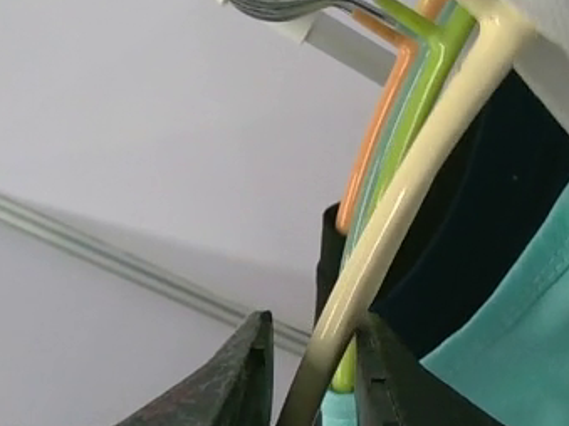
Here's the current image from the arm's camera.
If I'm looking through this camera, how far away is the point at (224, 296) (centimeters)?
From the viewpoint of this photo, the point at (224, 296) is 106.6 cm away.

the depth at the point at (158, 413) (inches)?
The z-distance from the camera to the point at (158, 413) is 3.4 in.

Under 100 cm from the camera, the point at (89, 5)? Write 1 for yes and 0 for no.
1

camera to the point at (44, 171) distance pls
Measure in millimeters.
In camera coordinates, the point at (44, 171) has a depth of 933 mm.

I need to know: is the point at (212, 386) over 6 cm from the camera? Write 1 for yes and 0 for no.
1

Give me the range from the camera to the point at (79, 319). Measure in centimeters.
The camera is separated from the point at (79, 319) by 102.6 cm.

